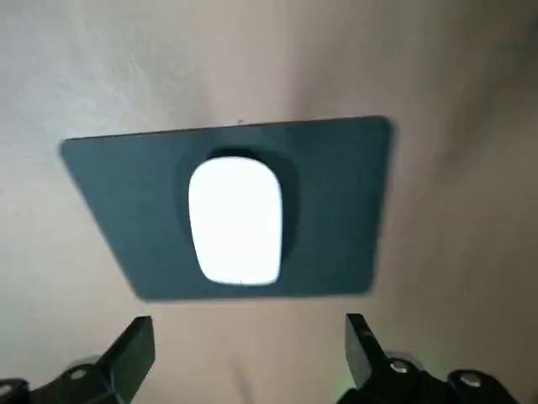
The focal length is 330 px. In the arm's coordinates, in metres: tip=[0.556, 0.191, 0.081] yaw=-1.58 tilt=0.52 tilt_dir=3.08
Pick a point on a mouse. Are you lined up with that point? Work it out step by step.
Mouse: at (234, 191)
Spot straight below the gripper: (259, 231)
Error right in the image ≈ -0.013 m
Error up in the image ≈ 0.030 m
Image right, in the arm's axes = (cos(yaw), sin(yaw)) = (cos(-1.58), sin(-1.58)) = (-0.009, -1.000)
Image up, in the arm's axes = (-sin(yaw), cos(yaw)) = (1.000, -0.009)
Move = error right × image right + error up × image up = -0.013 × (-0.009, -1.000) + 0.030 × (1.000, -0.009) = (0.030, 0.013) m
New position = tip + move = (0.556, 0.191) + (0.030, 0.013) = (0.586, 0.204) m
Length of the move = √(0.030² + 0.013²) = 0.033 m
Lined up (within 0.02 m)? 0.033 ≥ 0.02, so no
